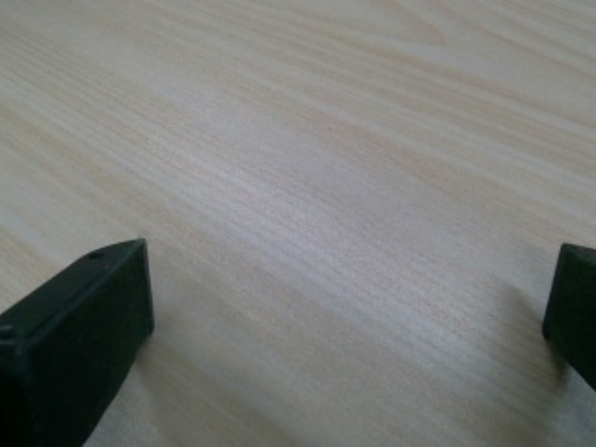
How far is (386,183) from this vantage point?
117 mm

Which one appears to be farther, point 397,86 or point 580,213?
point 397,86

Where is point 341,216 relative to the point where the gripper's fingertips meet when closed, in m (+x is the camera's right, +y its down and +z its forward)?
(0.001, -0.008, 0.001)

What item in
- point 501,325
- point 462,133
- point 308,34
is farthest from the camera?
point 308,34

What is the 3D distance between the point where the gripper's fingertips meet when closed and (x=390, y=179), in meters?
0.026

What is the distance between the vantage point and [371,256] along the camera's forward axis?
0.108 metres

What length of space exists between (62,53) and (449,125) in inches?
5.33

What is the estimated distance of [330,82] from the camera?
135mm

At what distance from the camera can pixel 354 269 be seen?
10.6cm

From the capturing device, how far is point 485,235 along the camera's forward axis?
110 mm

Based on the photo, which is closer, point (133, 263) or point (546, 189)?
point (133, 263)

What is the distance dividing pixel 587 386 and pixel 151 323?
10.5cm

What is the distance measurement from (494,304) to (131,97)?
126mm

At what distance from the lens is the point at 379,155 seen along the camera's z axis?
0.122 metres

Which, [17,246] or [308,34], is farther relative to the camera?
[308,34]

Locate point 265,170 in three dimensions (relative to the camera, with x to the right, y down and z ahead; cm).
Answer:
(-1.0, -1.6, 12.0)

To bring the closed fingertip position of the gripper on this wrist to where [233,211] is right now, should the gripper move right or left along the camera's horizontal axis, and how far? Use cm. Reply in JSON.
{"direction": "left", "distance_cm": 2.9}

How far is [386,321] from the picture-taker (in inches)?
3.95

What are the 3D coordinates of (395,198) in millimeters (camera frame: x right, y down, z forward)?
(28, -7, 115)

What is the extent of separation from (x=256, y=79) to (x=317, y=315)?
0.269ft

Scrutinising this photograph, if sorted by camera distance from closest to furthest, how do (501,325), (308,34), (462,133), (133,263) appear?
(133,263) → (501,325) → (462,133) → (308,34)

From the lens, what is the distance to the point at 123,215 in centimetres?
11.5

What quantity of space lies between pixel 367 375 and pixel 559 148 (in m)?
0.091

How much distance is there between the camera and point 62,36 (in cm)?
14.7

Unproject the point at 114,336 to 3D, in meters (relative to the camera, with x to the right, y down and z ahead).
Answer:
(-0.032, 0.020, 0.071)

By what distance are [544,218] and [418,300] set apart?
4.5 cm

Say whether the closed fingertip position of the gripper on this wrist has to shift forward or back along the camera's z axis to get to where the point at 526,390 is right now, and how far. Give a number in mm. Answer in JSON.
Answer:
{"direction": "back", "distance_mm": 19}
